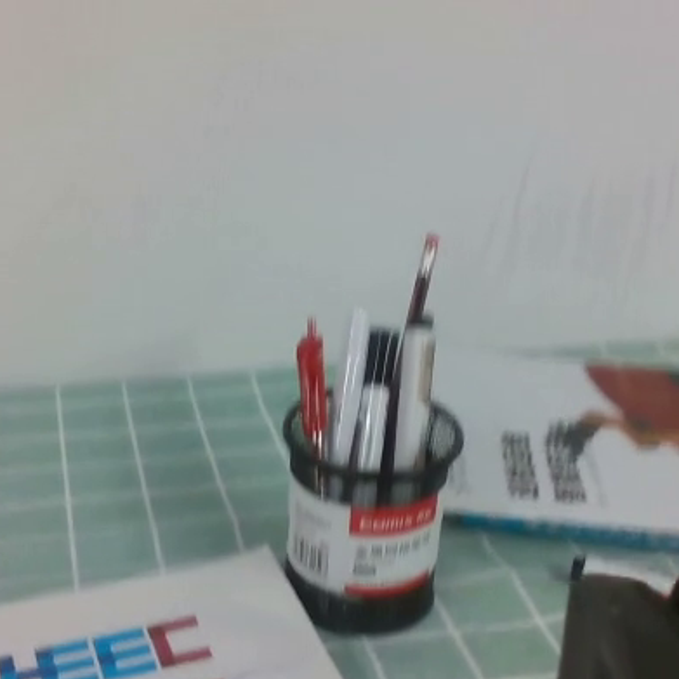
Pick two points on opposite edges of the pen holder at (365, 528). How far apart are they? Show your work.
Real span ≈ 8.0 cm
Edge pixels: (290, 518), (440, 518)
Apparent span = 440 - 290 = 150 px
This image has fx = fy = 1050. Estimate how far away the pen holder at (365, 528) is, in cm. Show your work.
Distance from the camera = focal length · real span / apparent span = 1050 · 8.0 / 150 = 56.0 cm
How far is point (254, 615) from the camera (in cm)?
55.9
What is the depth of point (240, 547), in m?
0.649
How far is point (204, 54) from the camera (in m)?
0.714
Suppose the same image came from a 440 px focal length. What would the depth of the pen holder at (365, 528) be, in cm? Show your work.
Distance from the camera = focal length · real span / apparent span = 440 · 8.0 / 150 = 23.5 cm
